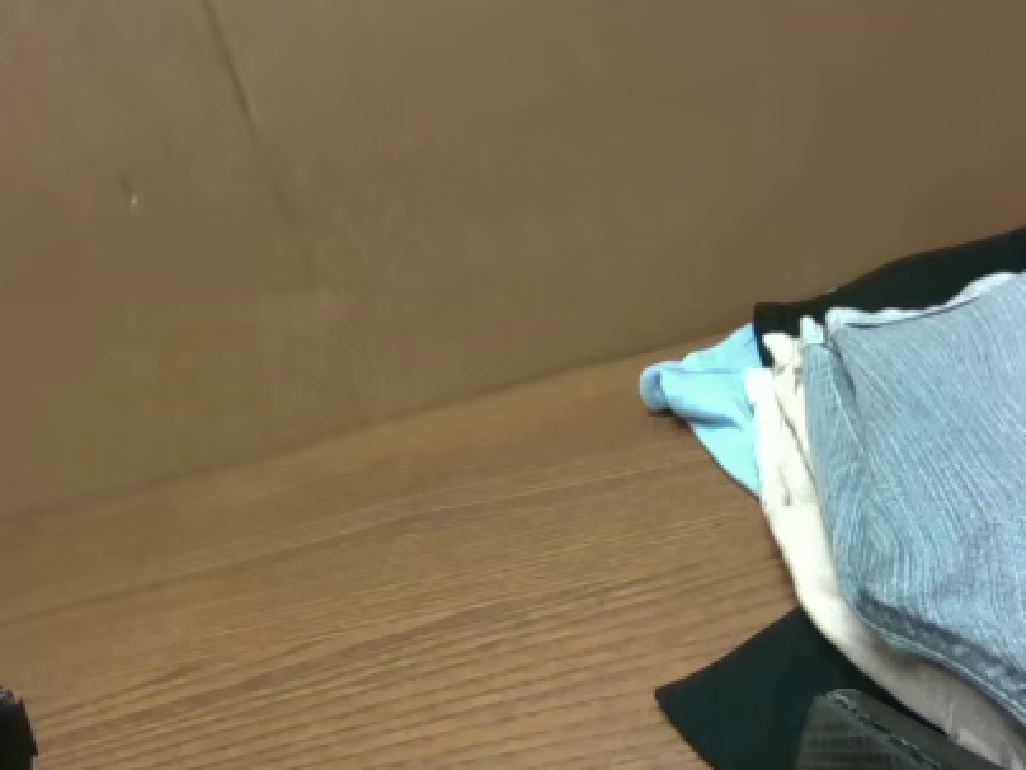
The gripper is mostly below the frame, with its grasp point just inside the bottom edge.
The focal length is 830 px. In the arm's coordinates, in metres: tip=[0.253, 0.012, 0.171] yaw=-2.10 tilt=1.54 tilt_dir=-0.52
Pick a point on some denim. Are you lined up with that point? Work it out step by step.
Denim: at (1022, 410)
Where the gripper would land if lowered straight down: below the picture
Offset right in the picture ≈ 0.201 m
Offset up in the picture ≈ 0.214 m
Picture right, in the arm's axes = (cos(yaw), sin(yaw)) = (cos(-2.10), sin(-2.10)) = (-0.505, -0.863)
Picture up, in the arm's axes = (-sin(yaw), cos(yaw)) = (0.863, -0.505)
Move = offset right * picture right + offset up * picture up = 0.201 * (-0.505, -0.863) + 0.214 * (0.863, -0.505) = (0.083, -0.282) m
New position = tip + move = (0.253, 0.012) + (0.083, -0.282) = (0.336, -0.270) m
Length of the move = sqrt(0.083^2 + (-0.282)^2) = 0.294 m
Lined up (within 0.02 m)? 0.294 >= 0.02, so no
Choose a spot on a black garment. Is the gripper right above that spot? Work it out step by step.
Black garment: at (735, 710)
Where the gripper would land if lowered straight down: below the picture
Offset right in the picture ≈ 0.065 m
Offset up in the picture ≈ 0.158 m
Picture right, in the arm's axes = (cos(yaw), sin(yaw)) = (cos(-2.10), sin(-2.10)) = (-0.505, -0.863)
Picture up, in the arm's axes = (-sin(yaw), cos(yaw)) = (0.863, -0.505)
Move = offset right * picture right + offset up * picture up = 0.065 * (-0.505, -0.863) + 0.158 * (0.863, -0.505) = (0.104, -0.136) m
New position = tip + move = (0.253, 0.012) + (0.104, -0.136) = (0.357, -0.124) m
Length of the move = sqrt(0.104^2 + (-0.136)^2) = 0.171 m
Lined up (within 0.02 m)? 0.171 >= 0.02, so no
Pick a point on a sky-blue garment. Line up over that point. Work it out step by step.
Sky-blue garment: at (694, 385)
Where the gripper would land if lowered straight down: below the picture
Offset right in the picture ≈ 0.121 m
Offset up in the picture ≈ 0.389 m
Picture right, in the arm's axes = (cos(yaw), sin(yaw)) = (cos(-2.10), sin(-2.10)) = (-0.505, -0.863)
Picture up, in the arm's axes = (-sin(yaw), cos(yaw)) = (0.863, -0.505)
Move = offset right * picture right + offset up * picture up = 0.121 * (-0.505, -0.863) + 0.389 * (0.863, -0.505) = (0.275, -0.301) m
New position = tip + move = (0.253, 0.012) + (0.275, -0.301) = (0.528, -0.289) m
Length of the move = sqrt(0.275^2 + (-0.301)^2) = 0.408 m
Lined up before the move (within 0.02 m)? 0.408 >= 0.02, so no
